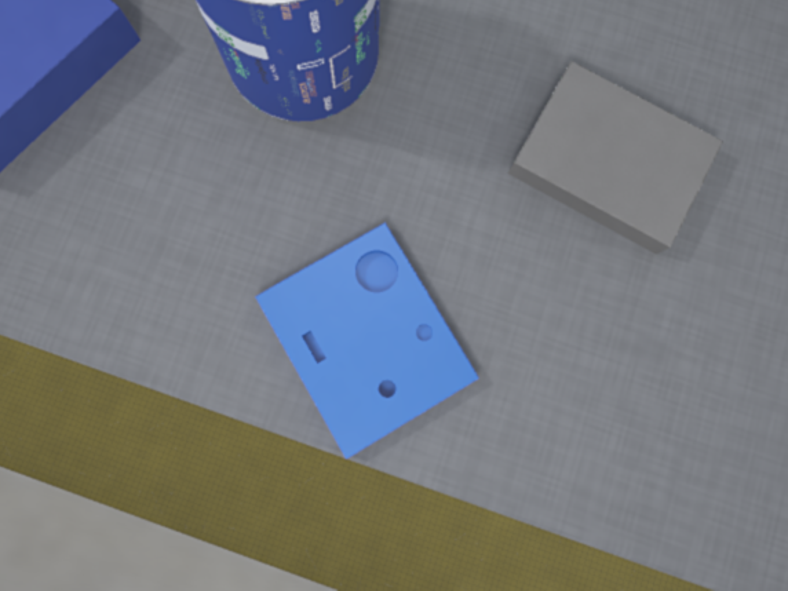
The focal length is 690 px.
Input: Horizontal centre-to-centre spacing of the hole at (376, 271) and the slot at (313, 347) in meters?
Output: ~0.044 m
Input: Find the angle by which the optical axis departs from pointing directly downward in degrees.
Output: ~8 deg
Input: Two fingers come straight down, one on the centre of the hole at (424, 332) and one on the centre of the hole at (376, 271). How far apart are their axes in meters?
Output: ~0.035 m
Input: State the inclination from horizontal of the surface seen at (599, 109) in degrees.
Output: ~0 deg
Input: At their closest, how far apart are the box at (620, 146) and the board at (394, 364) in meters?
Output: ~0.064 m
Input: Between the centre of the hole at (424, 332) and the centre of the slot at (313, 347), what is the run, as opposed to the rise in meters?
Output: ~0.049 m
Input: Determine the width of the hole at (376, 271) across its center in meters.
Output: ~0.019 m
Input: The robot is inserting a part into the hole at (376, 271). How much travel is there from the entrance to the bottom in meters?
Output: ~0.006 m
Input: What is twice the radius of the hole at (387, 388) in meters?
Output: ~0.008 m
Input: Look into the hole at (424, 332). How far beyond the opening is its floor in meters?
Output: ~0.003 m
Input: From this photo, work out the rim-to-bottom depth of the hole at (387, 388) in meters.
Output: ~0.008 m
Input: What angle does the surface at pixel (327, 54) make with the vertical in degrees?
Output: ~0 deg
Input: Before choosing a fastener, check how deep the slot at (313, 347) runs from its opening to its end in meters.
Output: ~0.006 m
